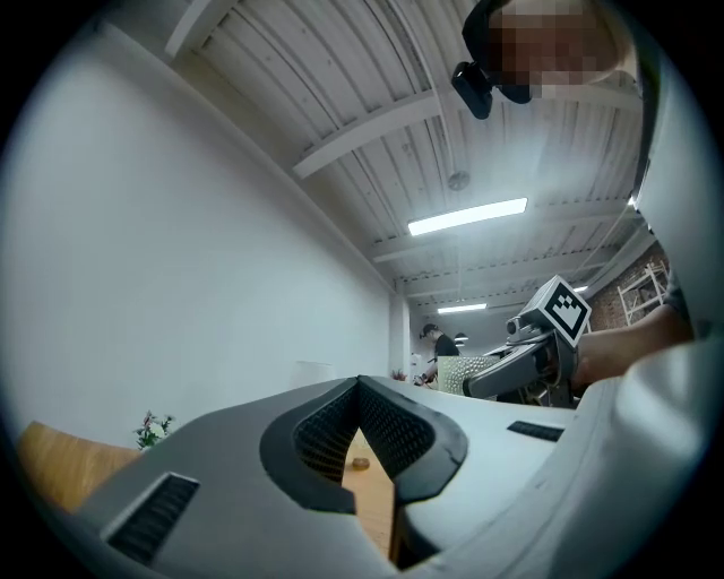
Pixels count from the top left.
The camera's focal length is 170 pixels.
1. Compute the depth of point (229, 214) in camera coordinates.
Looks like 0.805 meters.
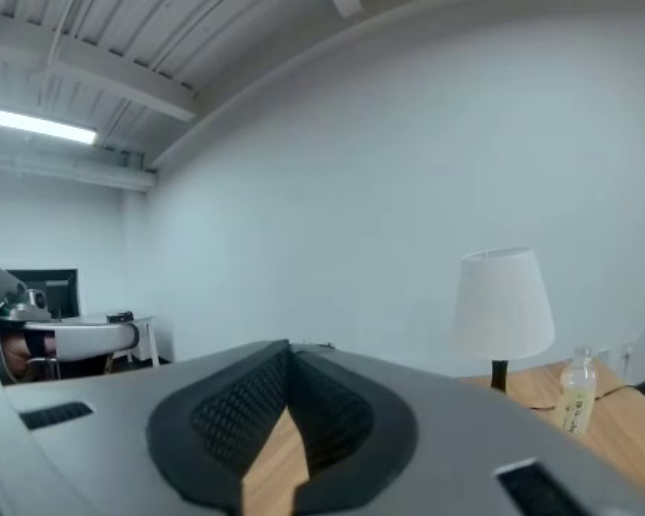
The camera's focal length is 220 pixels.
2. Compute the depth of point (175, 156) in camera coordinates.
Looks like 1.612 meters.
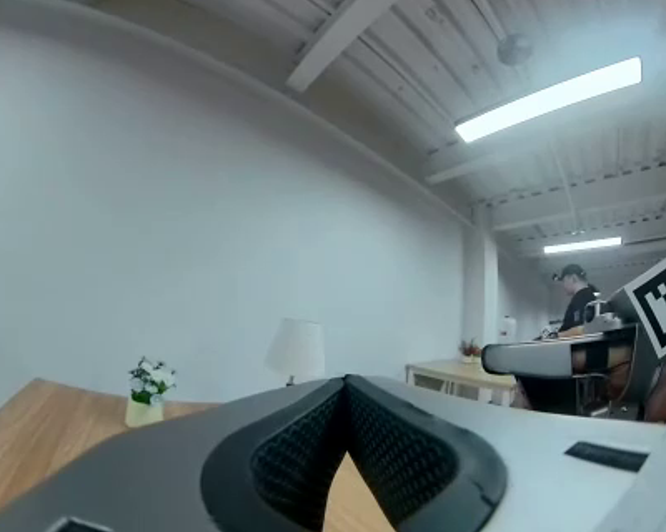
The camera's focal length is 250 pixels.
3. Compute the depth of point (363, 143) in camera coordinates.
Looks like 1.574 meters.
